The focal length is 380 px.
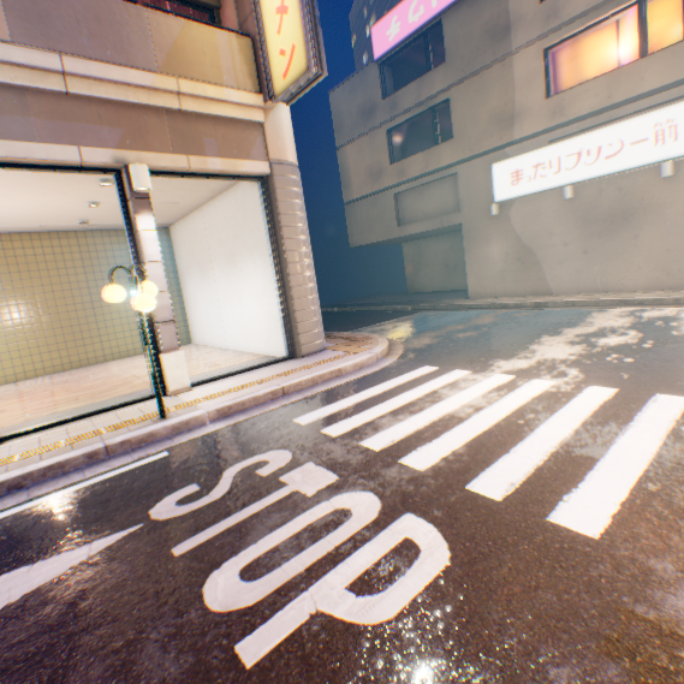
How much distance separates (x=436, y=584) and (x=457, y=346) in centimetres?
695

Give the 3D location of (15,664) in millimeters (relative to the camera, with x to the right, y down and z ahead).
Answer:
(-1981, 1950, 2473)

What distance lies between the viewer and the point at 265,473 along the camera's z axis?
436cm

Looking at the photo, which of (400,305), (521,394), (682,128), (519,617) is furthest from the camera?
(400,305)

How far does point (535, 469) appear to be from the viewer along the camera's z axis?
3615mm

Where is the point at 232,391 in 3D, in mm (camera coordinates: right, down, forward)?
(-2001, 893, 7175)

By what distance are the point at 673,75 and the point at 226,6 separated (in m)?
12.0

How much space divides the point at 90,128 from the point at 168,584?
23.1 ft

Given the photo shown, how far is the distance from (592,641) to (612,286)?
1345 centimetres

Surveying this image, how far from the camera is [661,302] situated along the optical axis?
1027cm

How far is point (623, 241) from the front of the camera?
1197cm

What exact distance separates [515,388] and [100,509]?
5.46m

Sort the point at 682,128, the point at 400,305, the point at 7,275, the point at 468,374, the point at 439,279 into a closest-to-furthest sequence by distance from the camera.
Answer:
the point at 468,374 → the point at 682,128 → the point at 7,275 → the point at 400,305 → the point at 439,279

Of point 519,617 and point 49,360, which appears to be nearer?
point 519,617

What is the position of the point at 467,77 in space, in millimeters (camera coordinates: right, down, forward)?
(4946, -10450, 14635)

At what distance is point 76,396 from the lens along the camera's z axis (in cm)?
879

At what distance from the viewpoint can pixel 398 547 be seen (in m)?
2.91

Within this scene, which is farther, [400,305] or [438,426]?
[400,305]

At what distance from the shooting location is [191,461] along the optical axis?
16.3 feet

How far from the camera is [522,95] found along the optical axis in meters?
13.2

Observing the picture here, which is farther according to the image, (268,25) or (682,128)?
(682,128)

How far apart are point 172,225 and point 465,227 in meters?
11.7

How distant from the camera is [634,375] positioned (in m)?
5.55
